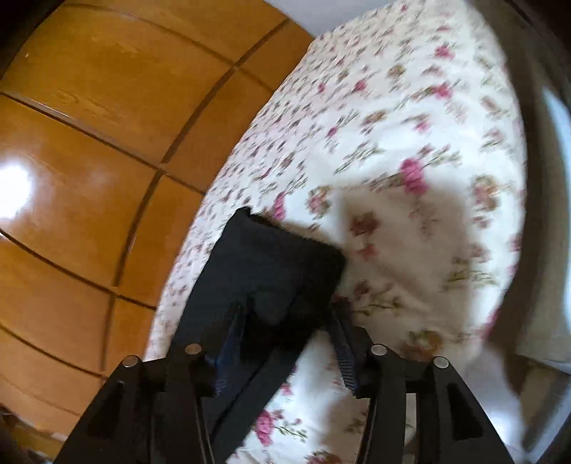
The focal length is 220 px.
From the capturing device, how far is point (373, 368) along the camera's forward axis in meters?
0.069

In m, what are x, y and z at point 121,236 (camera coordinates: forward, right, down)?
(0.477, -0.444, -0.033)

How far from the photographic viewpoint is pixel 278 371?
0.125 meters

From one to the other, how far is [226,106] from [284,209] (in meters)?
0.522

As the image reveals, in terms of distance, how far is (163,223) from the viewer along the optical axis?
0.538m

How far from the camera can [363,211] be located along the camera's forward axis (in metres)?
0.132

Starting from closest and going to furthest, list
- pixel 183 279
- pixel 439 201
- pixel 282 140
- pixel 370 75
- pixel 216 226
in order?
1. pixel 439 201
2. pixel 370 75
3. pixel 282 140
4. pixel 216 226
5. pixel 183 279

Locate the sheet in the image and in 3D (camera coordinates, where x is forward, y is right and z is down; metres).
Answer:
(410, 142), at (0.121, 0.087, -0.073)

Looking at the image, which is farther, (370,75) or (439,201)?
(370,75)

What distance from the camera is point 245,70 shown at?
511 mm

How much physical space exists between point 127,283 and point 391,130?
2.248ft

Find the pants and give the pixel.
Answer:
[274,257]

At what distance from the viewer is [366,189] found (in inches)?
5.38

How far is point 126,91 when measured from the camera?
1.176ft

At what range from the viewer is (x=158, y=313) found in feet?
1.667

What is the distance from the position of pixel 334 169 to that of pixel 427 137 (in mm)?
82

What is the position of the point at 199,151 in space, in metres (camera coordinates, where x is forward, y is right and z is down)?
(0.533, -0.233, -0.266)

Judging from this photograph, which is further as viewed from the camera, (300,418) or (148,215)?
(148,215)

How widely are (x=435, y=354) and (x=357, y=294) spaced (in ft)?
0.182
